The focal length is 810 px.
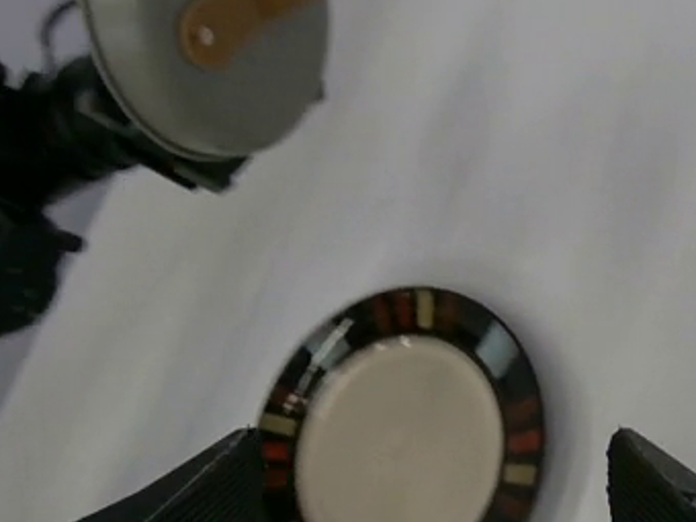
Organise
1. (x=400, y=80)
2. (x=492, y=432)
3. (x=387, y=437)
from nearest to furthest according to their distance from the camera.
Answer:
(x=492, y=432)
(x=387, y=437)
(x=400, y=80)

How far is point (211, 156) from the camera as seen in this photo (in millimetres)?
328

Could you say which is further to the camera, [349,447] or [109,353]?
[109,353]

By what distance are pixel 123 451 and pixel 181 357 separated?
93mm

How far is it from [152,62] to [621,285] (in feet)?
1.063

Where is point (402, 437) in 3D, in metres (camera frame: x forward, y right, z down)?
(0.522, 0.036, 0.116)

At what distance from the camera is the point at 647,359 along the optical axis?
0.452m

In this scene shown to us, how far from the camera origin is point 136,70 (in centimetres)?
26.4

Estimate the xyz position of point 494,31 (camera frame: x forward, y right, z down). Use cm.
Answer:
(63.4, 11.5, -17.8)

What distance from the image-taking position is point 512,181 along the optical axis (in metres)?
0.563

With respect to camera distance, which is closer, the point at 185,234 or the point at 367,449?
the point at 367,449

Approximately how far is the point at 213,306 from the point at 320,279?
0.369 feet

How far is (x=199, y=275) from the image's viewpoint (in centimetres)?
72.5

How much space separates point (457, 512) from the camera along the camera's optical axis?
47.4 centimetres

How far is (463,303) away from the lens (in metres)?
0.517

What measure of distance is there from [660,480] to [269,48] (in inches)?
9.11

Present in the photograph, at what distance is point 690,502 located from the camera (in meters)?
0.099

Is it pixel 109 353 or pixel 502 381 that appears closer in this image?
pixel 502 381

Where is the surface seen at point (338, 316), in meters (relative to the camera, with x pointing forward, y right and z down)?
(0.573, -0.006, 0.040)

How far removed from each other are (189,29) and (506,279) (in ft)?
1.050

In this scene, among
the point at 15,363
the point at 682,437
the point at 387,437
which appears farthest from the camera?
the point at 15,363

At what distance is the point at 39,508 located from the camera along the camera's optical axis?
28.59 inches

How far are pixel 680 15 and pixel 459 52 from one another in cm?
17.6
